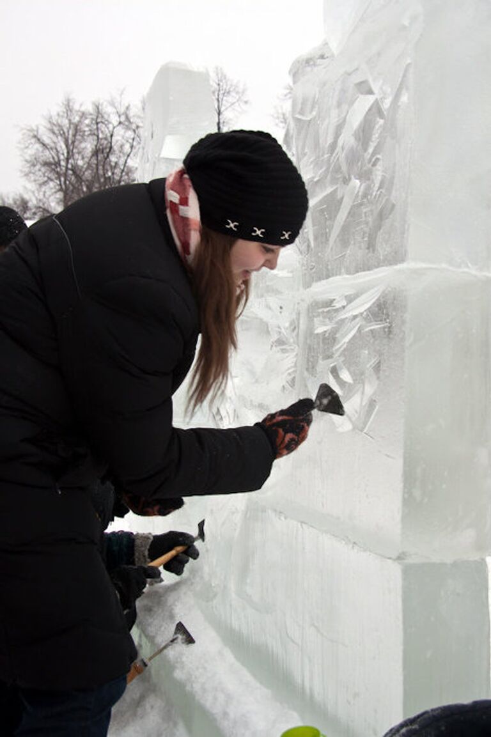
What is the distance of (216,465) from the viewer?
1302 millimetres

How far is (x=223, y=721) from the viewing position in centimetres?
178

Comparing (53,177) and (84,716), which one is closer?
(84,716)

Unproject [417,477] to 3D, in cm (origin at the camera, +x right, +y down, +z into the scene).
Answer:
(38, 24, 150)

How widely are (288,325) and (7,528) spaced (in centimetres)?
116

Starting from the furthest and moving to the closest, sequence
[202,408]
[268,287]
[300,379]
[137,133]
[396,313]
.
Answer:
[137,133] → [202,408] → [268,287] → [300,379] → [396,313]

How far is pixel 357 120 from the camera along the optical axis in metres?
1.67

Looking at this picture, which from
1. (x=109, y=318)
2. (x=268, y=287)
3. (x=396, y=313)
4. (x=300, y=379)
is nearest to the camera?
(x=109, y=318)

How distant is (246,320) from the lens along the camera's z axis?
2.47 metres

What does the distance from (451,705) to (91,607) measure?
0.62 m

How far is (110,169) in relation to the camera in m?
20.6

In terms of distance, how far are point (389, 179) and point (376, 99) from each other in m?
0.21

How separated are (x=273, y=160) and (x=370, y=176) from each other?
0.54 meters

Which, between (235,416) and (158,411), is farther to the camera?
(235,416)

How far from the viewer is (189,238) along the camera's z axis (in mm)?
1152

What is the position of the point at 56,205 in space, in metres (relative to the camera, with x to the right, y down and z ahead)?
(-5.78, -4.99, 20.58)

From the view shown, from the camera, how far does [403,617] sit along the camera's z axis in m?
1.46

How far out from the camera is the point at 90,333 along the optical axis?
1075 millimetres

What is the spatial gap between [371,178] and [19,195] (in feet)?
69.0

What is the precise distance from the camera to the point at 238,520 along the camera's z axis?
2.20 meters

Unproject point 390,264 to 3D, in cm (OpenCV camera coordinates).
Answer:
(34, -24, 156)

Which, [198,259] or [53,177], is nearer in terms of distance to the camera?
[198,259]

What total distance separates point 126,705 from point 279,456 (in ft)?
4.05
